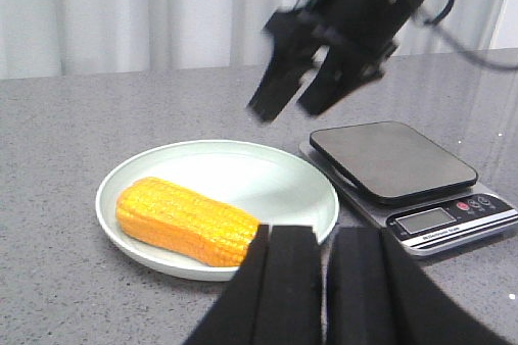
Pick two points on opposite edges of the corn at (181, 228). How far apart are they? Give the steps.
Physical span ≈ 4.6 cm
Opposite edges: (173, 250), (195, 192)
Span in the image = √((195 − 173)² + (250 − 192)²) = 62 px
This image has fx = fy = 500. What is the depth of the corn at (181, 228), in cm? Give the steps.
Distance = focal length × physical span / span in the image = 500 × 4.6 / 62 = 37.1 cm
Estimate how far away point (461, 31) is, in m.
1.062
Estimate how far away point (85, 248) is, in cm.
38.3
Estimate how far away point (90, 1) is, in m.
0.644
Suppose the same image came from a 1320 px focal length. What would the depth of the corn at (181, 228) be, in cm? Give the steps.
Distance = focal length × physical span / span in the image = 1320 × 4.6 / 62 = 97.9 cm
